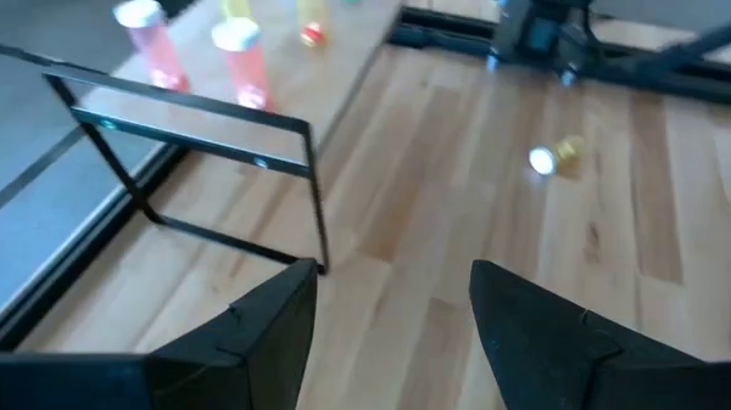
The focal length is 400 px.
1. Pixel [260, 200] — depth, in metres? Return JSON.
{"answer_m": 0.430}
2. Next: pixel [548, 338] or pixel [469, 139], which is closer to the camera? Return JSON.
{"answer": "pixel [548, 338]"}
3. Is pixel [504, 200] farther from the camera than pixel [319, 79], or is it the other way around? Return JSON.
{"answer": "pixel [504, 200]"}
